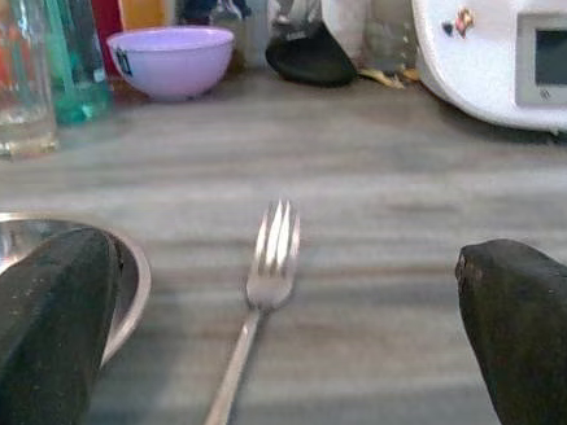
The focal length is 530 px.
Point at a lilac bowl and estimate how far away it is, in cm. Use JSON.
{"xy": [173, 64], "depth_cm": 54.3}
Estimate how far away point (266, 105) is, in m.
0.563
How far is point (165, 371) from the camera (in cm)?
21.9
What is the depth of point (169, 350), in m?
0.231
